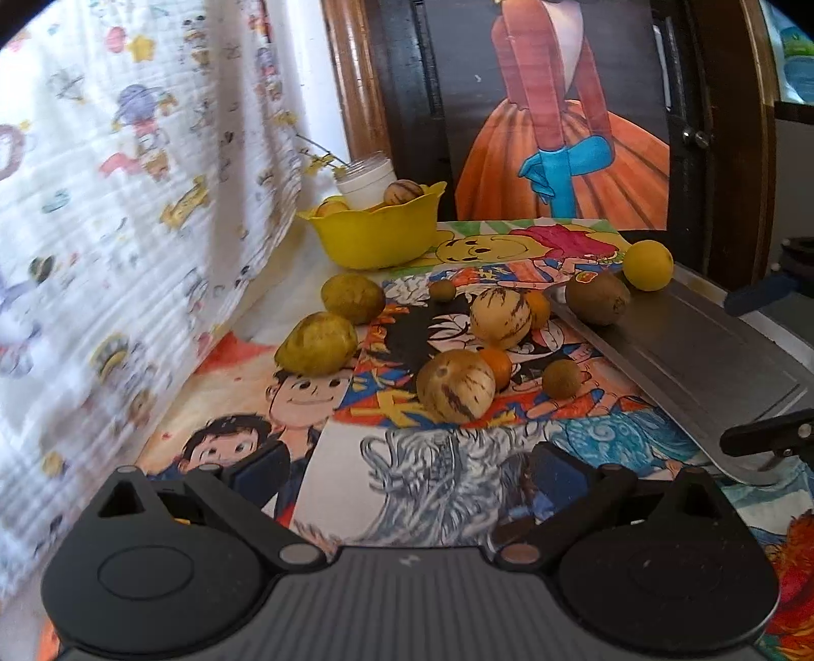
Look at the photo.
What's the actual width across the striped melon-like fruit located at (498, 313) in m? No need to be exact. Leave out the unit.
0.05
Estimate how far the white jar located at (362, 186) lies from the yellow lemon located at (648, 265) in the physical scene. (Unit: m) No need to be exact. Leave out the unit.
0.36
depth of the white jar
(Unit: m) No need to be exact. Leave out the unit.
0.46
